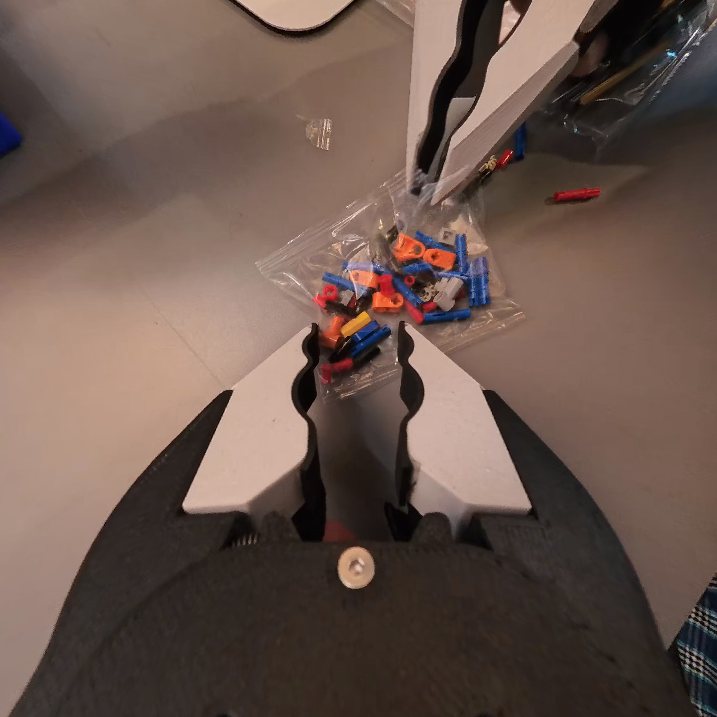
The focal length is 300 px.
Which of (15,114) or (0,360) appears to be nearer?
(0,360)

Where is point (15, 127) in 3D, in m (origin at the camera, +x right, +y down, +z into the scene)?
(-0.199, -0.134, 0.174)

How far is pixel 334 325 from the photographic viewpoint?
0.481 feet

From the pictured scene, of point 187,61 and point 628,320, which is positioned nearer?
point 628,320

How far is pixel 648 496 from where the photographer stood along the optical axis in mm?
141

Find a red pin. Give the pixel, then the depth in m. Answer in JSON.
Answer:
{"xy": [577, 194], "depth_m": 0.167}

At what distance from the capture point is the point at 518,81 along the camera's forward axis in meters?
0.106

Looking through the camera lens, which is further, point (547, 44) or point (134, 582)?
point (547, 44)

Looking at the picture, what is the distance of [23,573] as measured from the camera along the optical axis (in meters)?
0.131

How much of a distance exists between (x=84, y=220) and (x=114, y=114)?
70mm

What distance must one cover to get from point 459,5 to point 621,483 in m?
0.209

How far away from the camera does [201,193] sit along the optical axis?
169 millimetres

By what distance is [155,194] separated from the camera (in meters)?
0.168

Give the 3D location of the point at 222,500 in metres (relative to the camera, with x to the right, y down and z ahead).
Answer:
(-0.029, 0.030, 0.063)

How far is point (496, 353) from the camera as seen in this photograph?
15.4 centimetres

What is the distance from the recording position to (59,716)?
0.036m

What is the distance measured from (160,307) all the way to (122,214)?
6.0 cm

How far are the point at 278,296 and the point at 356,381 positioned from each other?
0.198 ft
